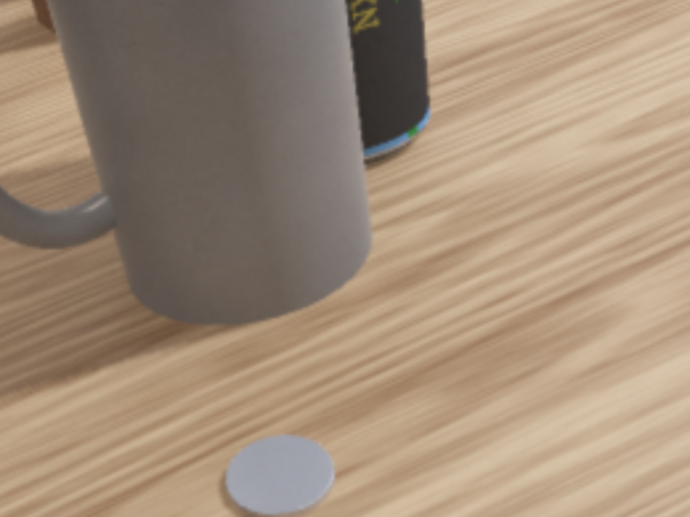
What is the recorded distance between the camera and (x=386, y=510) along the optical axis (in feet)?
0.634

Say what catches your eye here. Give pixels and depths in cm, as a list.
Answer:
- coin (279,478): 20.0 cm
- mug (181,49): 20.8 cm

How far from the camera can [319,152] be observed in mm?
234

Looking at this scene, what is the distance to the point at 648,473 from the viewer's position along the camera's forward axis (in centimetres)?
19.6

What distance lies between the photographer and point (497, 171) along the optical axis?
0.965ft

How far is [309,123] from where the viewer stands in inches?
9.00

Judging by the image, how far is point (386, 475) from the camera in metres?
0.201

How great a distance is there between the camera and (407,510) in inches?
7.60

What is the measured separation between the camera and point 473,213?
0.277 metres
